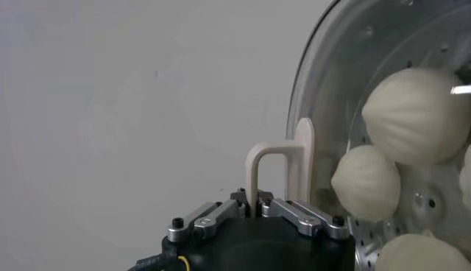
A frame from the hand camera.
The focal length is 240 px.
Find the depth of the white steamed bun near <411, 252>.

Its depth is about 0.173 m.

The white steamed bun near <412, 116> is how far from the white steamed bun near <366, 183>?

About 0.086 m, straight-line.

